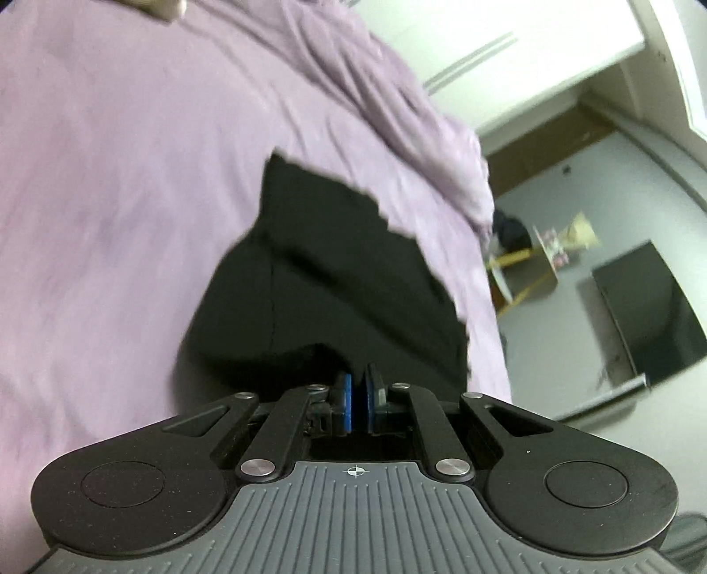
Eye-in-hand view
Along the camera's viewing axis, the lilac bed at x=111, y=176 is 0.22 metres out.
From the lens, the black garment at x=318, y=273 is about 0.36 metres away.
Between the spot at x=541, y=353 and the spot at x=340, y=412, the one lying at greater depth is the spot at x=541, y=353.
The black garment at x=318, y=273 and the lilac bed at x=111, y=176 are 0.24 metres apart.
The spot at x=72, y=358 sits 0.15 metres from the camera.
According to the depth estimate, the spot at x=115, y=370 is 0.17 metres from the camera.
